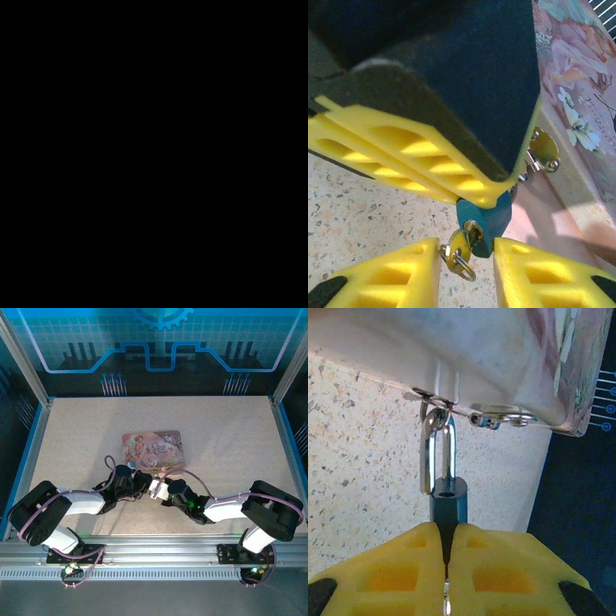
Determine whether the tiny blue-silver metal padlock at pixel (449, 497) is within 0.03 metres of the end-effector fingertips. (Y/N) Y.
